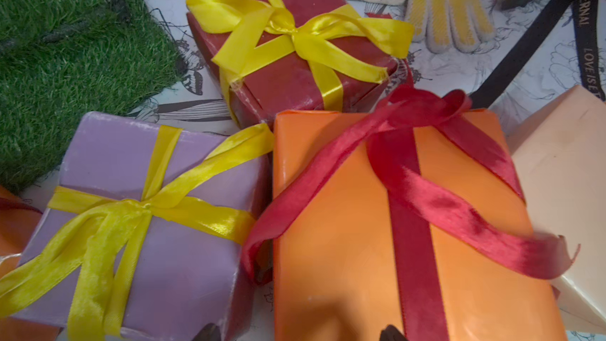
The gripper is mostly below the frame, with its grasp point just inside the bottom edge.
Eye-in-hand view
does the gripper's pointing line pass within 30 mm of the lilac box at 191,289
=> no
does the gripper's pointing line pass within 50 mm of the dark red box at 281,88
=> no
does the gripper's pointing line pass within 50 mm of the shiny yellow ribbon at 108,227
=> no
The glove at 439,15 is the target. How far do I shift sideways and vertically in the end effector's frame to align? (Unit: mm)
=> 186 to the right, 153 up
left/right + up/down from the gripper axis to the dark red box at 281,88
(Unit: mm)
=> 16 to the left, 78 up
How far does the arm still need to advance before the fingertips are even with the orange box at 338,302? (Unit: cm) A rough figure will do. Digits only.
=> 2
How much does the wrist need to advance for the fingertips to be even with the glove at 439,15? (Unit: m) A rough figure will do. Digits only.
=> 0.33
